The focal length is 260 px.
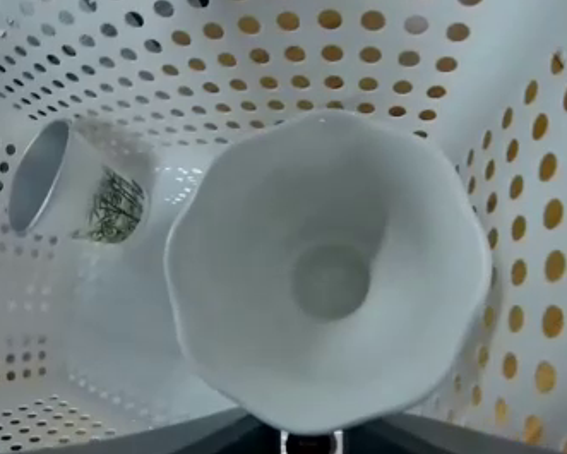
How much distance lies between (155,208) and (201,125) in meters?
0.09

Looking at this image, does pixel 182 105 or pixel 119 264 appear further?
pixel 119 264

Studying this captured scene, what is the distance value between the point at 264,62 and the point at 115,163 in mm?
177

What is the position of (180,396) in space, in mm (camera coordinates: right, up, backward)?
(-82, -126, -165)

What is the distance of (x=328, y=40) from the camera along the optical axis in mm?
97

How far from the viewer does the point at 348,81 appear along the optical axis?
0.374 feet

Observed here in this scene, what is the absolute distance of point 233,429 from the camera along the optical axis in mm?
68

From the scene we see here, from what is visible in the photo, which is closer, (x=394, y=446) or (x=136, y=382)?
(x=394, y=446)

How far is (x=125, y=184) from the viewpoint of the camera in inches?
7.49

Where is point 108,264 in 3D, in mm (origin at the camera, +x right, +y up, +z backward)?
(-158, -28, -211)

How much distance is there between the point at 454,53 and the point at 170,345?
0.794 feet

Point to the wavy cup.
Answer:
(326, 271)

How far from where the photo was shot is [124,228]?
0.20 m

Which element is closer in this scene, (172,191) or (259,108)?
(259,108)

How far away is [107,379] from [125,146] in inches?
7.81

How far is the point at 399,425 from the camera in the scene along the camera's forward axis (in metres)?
0.06

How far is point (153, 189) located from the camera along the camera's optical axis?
224mm

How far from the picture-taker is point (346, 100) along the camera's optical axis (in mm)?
125
